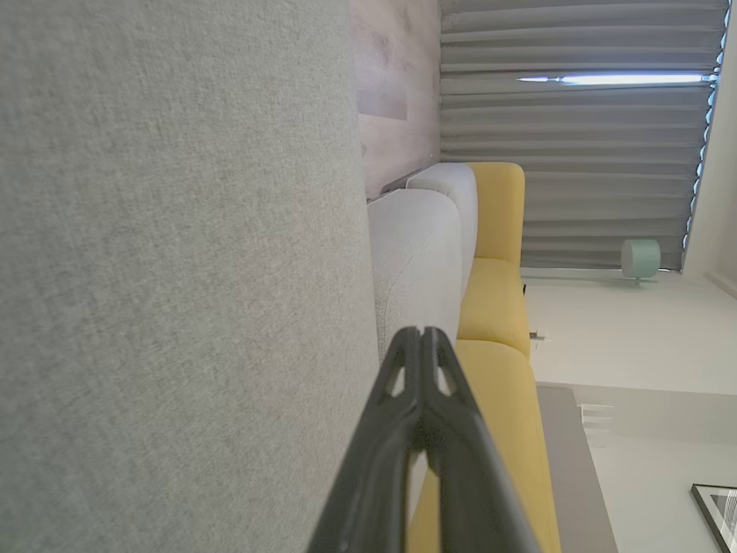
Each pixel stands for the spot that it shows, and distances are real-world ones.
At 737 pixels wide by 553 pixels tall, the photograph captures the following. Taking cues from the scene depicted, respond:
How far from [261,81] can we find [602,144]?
11.886 feet

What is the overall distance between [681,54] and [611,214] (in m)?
1.207

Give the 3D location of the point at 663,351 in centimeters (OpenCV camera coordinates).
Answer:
(156.5, 39.2, 207.9)

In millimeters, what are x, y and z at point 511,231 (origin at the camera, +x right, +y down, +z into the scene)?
(924, -292, 2707)

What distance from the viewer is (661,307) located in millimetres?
2648

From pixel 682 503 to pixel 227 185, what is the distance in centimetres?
204.1

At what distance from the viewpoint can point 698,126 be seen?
297.1 cm

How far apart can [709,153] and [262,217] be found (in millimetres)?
3896

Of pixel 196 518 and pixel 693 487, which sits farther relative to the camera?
pixel 693 487

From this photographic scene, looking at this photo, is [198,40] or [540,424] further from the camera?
[540,424]

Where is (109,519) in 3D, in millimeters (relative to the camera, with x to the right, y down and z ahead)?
(-82, 77, 137)

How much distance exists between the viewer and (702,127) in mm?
2964

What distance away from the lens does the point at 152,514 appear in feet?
0.500

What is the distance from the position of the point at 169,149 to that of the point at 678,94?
387.5cm

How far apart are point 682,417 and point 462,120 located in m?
2.614

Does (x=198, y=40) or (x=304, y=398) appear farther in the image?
(x=304, y=398)

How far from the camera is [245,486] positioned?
0.663 feet

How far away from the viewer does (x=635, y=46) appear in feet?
9.706

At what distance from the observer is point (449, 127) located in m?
3.473

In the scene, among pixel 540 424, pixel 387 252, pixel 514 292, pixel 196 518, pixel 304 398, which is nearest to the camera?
pixel 196 518

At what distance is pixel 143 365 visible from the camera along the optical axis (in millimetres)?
150

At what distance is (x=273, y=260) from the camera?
228 mm

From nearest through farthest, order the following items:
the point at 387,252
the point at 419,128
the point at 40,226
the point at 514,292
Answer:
the point at 40,226 < the point at 387,252 < the point at 514,292 < the point at 419,128
